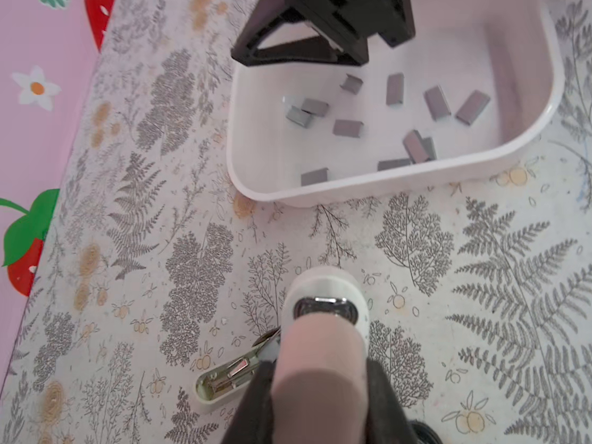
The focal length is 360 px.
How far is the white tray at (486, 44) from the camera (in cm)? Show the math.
True size ≈ 24.8 cm
Edge pixels: (230, 105), (558, 46)
Size in the image = sqrt((558 - 230)^2 + (105 - 46)^2) = 333 px
Depth = focal length * true size / size in the image = 360 * 24.8 / 333 = 26.8 cm
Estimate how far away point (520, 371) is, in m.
0.223
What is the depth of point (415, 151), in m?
0.294
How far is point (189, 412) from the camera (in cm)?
31.9
